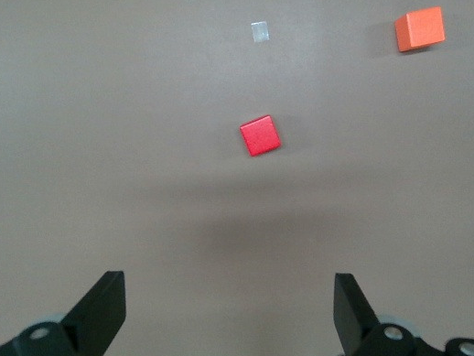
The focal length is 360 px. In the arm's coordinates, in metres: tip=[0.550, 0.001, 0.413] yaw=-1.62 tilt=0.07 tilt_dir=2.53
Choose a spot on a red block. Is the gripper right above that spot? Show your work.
Red block: pixel (260, 133)
Going straight down, the gripper lands at: (256, 150)
Offset right in the image ~ 0.006 m
Offset up in the image ~ 0.026 m
Image right, in the arm's axes = (cos(yaw), sin(yaw)) = (cos(-1.62), sin(-1.62)) = (-0.049, -0.999)
Image up, in the arm's axes = (-sin(yaw), cos(yaw)) = (0.999, -0.049)
Move = offset right * image right + offset up * image up = 0.006 * (-0.049, -0.999) + 0.026 * (0.999, -0.049) = (0.026, -0.007) m
New position = tip + move = (0.550, 0.001) + (0.026, -0.007) = (0.576, -0.006) m
Distance to move = sqrt(0.026**2 + (-0.007)**2) = 0.027 m
Lined up (within 0.02 m)? 0.027 >= 0.02, so no
